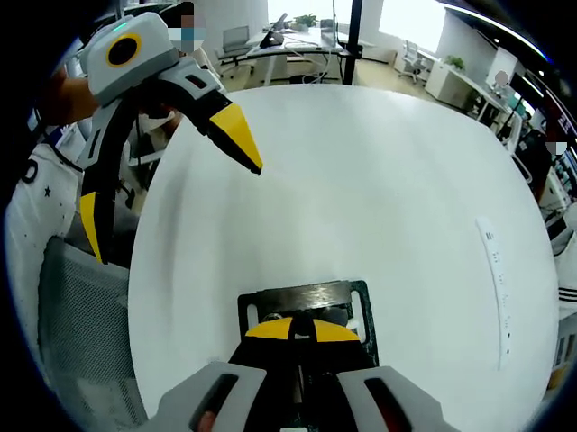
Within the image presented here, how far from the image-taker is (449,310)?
0.560 ft

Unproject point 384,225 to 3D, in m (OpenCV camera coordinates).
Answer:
(0.113, -0.002, 0.226)

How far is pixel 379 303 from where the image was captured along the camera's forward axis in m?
0.185

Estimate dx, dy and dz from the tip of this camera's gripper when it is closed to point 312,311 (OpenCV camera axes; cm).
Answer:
(0.9, 0.7, 1.8)

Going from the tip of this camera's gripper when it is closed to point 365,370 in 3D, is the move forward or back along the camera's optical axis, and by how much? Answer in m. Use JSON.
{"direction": "back", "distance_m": 0.075}

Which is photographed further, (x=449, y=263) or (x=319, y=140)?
(x=319, y=140)

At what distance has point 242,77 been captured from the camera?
82.04 inches

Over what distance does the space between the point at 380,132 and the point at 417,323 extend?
0.327 meters

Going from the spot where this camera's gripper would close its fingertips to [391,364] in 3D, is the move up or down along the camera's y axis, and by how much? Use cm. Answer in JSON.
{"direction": "down", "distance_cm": 9.1}

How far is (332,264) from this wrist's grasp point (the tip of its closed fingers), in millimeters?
92

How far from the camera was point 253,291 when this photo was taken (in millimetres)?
196

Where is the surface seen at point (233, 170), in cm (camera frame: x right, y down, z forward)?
(-9.5, -8.6, 27.2)

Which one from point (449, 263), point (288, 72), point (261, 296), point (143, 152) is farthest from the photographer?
point (288, 72)

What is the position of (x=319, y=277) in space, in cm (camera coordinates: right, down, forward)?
(2.6, 5.5, 20.2)

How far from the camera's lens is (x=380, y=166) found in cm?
27.0

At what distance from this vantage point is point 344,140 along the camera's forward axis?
29.7 centimetres

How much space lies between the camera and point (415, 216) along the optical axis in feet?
0.756

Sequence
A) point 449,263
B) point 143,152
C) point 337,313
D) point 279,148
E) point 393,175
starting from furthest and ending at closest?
point 143,152 → point 279,148 → point 393,175 → point 449,263 → point 337,313

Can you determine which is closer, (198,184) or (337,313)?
(337,313)

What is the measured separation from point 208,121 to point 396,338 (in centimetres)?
26.4

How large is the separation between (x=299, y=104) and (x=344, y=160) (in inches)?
7.62

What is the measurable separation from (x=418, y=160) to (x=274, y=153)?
25.6 cm

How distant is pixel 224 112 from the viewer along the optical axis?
10.1cm

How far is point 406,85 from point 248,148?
3.229 meters

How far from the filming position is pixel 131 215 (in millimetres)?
314

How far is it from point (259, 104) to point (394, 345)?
490mm

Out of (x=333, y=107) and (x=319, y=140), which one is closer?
(x=319, y=140)
